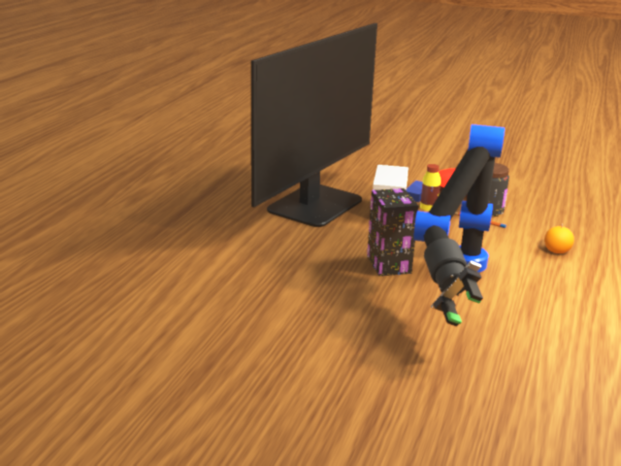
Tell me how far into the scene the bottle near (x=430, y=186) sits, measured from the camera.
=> Around 1.92 m.
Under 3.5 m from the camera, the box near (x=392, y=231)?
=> Yes.
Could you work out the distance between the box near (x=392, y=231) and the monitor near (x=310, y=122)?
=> Around 0.38 m.
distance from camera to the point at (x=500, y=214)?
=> Around 1.93 m.
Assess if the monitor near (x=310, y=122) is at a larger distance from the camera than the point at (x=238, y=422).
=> Yes.
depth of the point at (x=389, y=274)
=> Around 1.64 m.
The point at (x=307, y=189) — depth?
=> Around 1.92 m.
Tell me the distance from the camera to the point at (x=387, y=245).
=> Around 1.61 m.
